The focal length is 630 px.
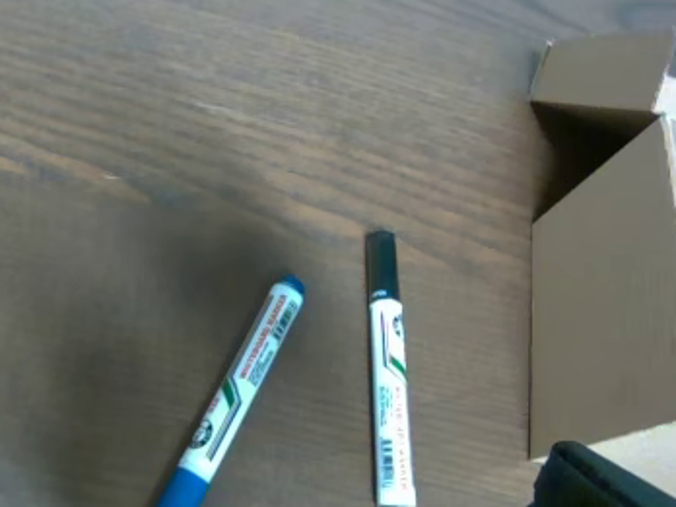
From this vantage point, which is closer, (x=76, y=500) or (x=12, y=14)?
(x=76, y=500)

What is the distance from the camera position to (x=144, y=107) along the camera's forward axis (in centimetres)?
33.4

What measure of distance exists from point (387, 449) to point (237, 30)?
10.11 inches

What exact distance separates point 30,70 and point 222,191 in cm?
12.6

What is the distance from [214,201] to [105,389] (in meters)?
0.11

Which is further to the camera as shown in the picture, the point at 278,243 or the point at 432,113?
the point at 432,113

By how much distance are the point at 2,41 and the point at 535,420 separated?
340mm

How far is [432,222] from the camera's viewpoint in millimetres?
359

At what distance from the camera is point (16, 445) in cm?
24.1

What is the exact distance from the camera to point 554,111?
0.43 m

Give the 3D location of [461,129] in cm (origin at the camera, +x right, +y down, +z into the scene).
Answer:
(7.3, -7.5, 39.7)

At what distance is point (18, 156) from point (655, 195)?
0.29 metres

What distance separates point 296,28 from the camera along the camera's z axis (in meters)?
0.40

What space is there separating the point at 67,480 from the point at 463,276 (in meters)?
0.22

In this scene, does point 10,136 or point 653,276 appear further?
point 10,136

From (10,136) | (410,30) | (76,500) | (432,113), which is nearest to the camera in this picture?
(76,500)

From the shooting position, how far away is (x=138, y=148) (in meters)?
0.32

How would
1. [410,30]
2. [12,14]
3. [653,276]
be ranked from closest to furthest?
[653,276] → [12,14] → [410,30]

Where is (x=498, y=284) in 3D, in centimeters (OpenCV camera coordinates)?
(8.4, 1.7, 35.3)

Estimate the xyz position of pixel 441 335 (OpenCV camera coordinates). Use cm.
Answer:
(5.1, 4.1, 32.8)

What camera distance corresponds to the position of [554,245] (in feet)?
1.15

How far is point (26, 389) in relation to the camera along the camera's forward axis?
251 mm

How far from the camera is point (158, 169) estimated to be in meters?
0.32
